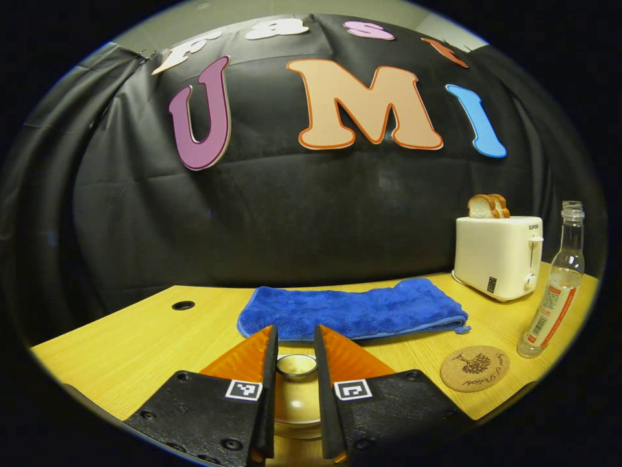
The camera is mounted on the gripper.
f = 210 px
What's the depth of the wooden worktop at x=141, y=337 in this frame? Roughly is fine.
About 21cm from the camera.

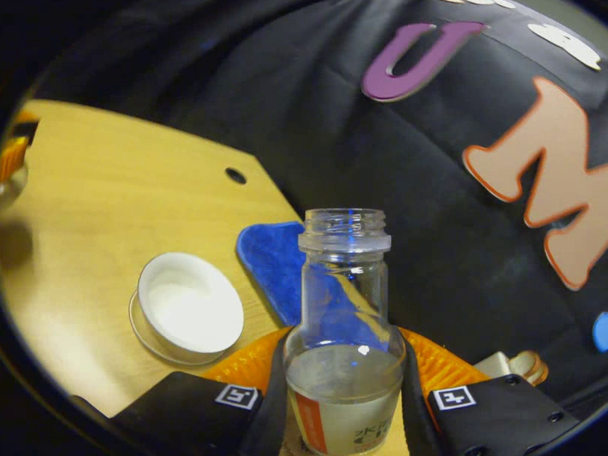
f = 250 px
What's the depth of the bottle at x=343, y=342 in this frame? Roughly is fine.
About 10cm from the camera.

